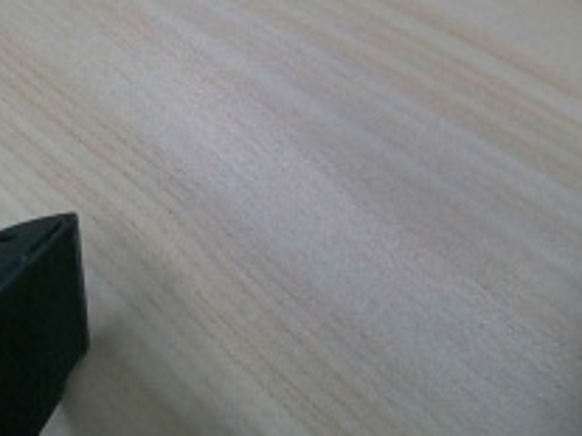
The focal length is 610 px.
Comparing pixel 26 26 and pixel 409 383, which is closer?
pixel 409 383

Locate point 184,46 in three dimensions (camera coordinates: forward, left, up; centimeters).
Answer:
(12.6, 2.2, 3.6)

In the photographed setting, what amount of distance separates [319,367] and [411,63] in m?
0.064

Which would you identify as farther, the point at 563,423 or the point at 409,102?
the point at 409,102

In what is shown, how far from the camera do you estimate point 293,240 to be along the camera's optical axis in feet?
0.352

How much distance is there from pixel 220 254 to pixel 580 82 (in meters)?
0.079

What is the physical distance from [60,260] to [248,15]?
0.074 meters

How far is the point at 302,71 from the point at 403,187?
0.032 m

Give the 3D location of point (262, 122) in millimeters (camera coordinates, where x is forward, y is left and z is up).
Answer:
(118, 5, 19)

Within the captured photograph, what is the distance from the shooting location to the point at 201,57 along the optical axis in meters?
0.125

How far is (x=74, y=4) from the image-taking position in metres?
0.132

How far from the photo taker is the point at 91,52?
0.414 ft

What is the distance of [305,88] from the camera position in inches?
4.75

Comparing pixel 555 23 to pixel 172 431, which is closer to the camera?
pixel 172 431

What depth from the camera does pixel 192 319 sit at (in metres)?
0.102

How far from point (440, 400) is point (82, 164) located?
0.247 ft

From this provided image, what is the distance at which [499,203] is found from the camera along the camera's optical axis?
0.109m

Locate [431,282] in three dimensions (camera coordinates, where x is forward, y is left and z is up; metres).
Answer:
(0.104, -0.024, -0.011)

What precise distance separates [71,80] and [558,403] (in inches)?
4.20

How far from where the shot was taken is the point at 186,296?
10.4 centimetres

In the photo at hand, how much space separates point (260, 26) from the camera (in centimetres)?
12.8
